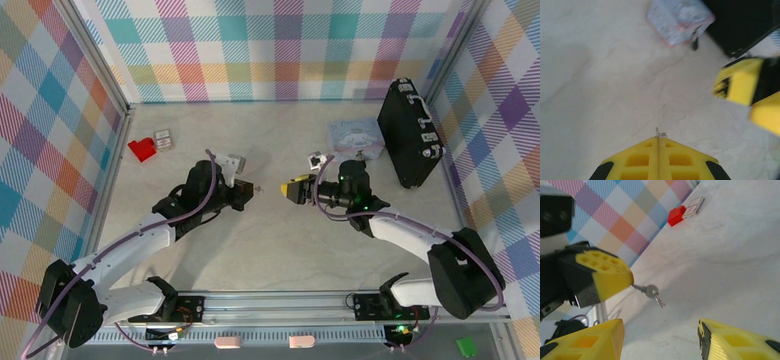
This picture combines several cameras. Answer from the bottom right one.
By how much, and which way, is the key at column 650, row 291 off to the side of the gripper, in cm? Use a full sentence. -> The lateral move that lines the hand up with the key at column 650, row 291 is 1.0 cm left.
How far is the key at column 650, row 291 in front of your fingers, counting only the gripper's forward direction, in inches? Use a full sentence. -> The fingertips would draw level with the key at column 650, row 291 after a forward move of 2.7 in.
